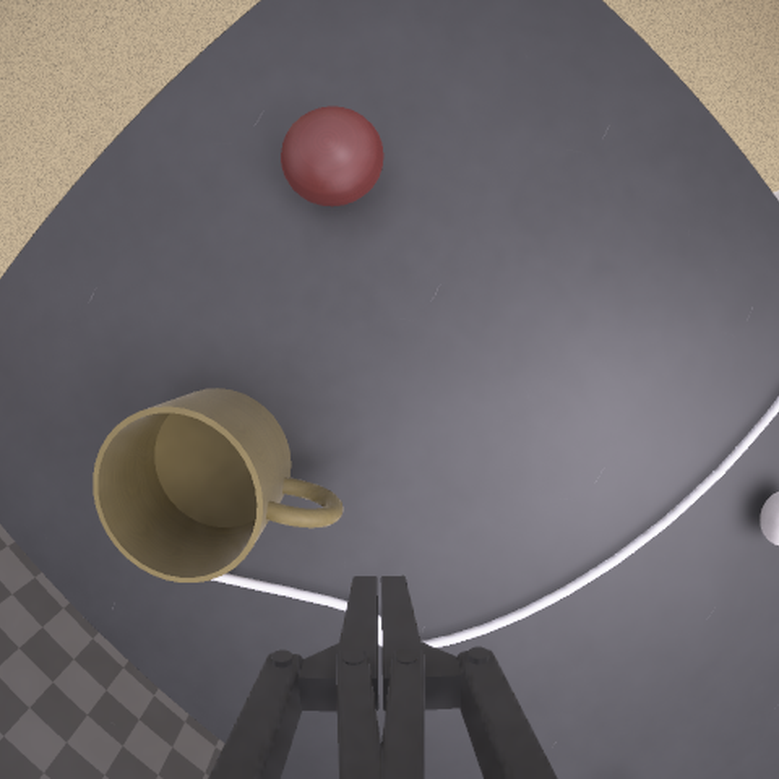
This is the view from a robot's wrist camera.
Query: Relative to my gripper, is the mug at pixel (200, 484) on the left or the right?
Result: left
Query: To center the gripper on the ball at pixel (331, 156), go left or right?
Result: left
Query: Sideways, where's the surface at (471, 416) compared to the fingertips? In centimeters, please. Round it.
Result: right by 6 cm
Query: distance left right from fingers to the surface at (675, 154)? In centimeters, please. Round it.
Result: right by 20 cm
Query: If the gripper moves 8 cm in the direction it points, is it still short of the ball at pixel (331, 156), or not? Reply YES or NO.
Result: YES
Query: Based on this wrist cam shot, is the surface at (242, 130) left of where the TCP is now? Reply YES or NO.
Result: YES
